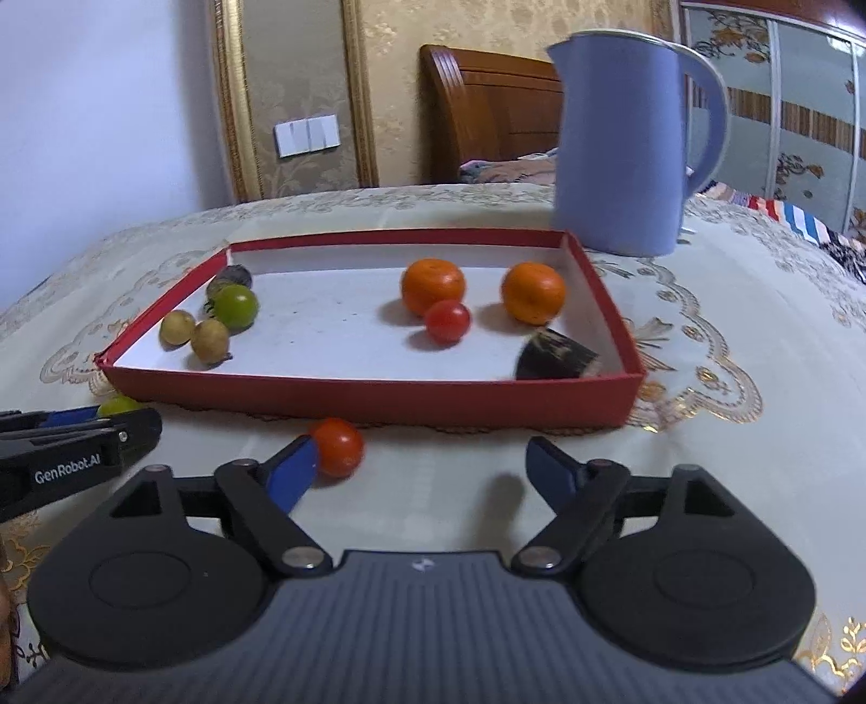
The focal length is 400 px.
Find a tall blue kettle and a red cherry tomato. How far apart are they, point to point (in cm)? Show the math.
Tall blue kettle: at (623, 147), depth: about 32.1 cm
Red cherry tomato: at (447, 321), depth: about 23.9 cm
Gap across the image: about 25.0 cm
Depth gap = 32.1 - 23.9 = 8.2 cm
Straight-line distance = sqrt(gap across the image^2 + depth gap^2) = sqrt(25.0^2 + 8.2^2) = 26.3 cm
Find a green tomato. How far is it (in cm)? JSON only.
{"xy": [236, 307], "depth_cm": 27.1}
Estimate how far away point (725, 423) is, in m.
0.17
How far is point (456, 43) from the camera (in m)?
1.11
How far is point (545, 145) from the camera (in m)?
1.38
